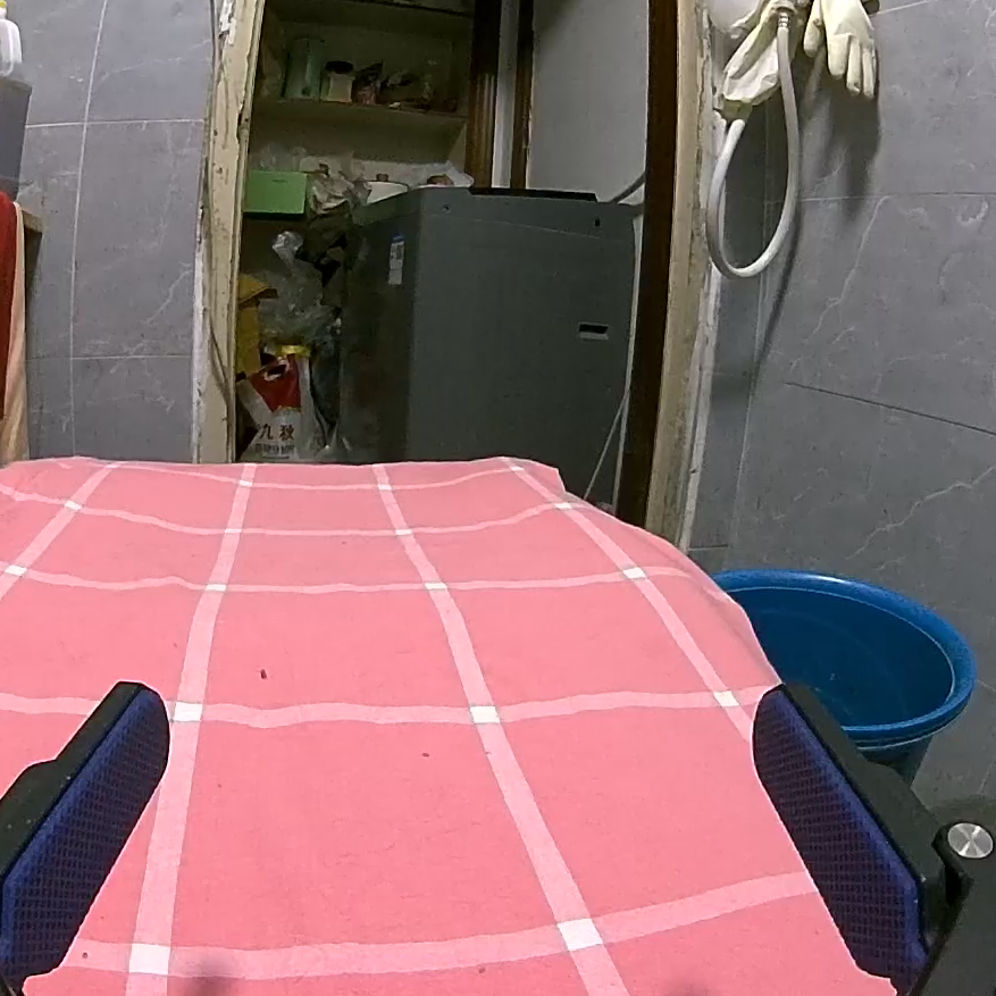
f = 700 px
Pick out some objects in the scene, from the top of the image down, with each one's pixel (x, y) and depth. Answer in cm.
1. green box: [267, 192], 180.1 cm
2. gray washing machine: [477, 324], 129.6 cm
3. blue plastic bucket: [890, 670], 51.8 cm

